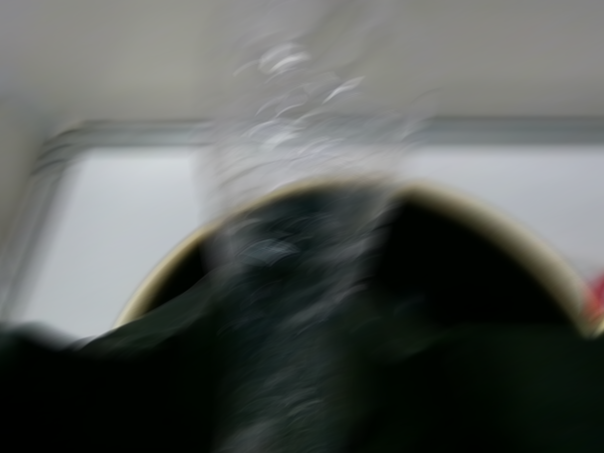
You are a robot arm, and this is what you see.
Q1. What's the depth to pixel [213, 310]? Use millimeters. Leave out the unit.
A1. 95

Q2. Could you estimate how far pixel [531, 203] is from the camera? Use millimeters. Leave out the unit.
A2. 448

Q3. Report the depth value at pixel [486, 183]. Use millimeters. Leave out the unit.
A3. 467

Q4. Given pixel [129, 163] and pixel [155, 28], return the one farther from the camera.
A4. pixel [129, 163]

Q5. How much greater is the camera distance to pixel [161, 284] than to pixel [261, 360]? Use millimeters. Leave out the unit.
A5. 57

